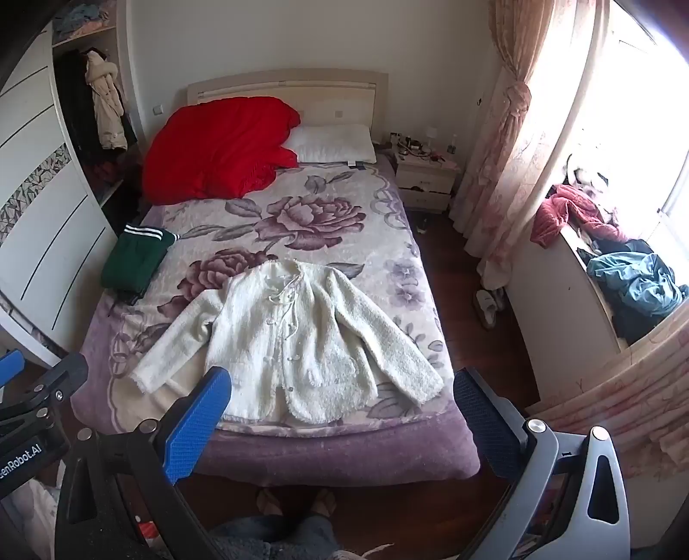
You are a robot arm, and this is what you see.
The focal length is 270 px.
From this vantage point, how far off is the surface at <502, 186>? 48.6in
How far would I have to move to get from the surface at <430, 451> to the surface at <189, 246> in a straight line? 46.5in
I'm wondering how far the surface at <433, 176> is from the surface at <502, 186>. 21.5in
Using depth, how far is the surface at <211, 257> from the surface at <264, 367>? 21.0in
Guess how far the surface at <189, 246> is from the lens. 39.5in
